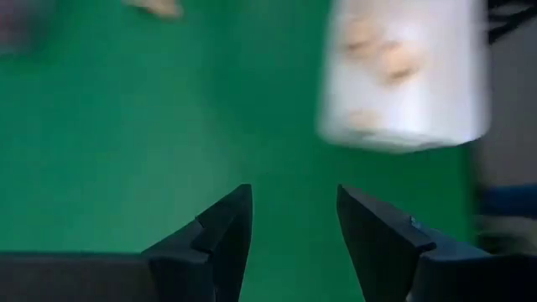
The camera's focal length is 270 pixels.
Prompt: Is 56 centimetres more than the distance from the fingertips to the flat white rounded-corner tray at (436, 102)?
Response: yes

